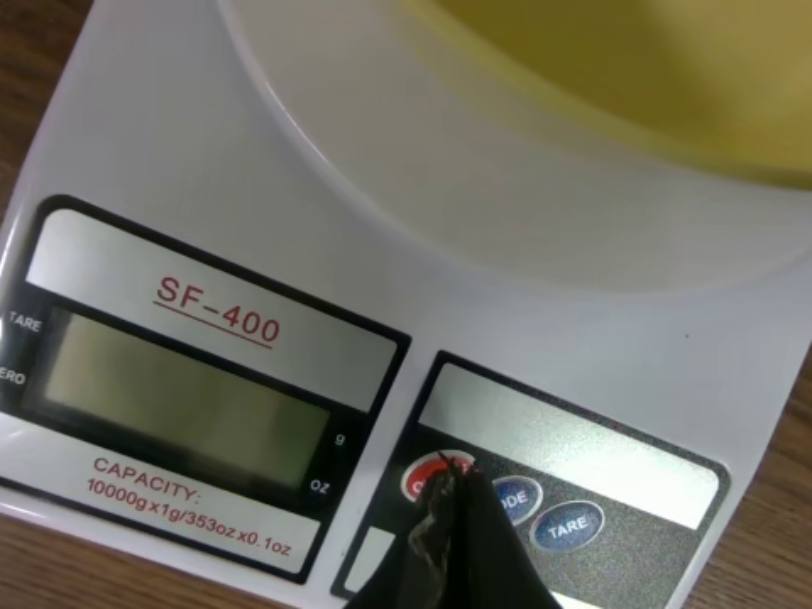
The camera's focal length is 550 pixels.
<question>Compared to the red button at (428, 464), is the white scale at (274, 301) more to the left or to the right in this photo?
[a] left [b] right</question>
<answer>[a] left</answer>
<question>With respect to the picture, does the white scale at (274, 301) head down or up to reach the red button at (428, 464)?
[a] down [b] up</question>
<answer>[a] down</answer>
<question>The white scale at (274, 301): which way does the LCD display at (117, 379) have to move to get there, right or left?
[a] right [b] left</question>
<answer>[a] right</answer>
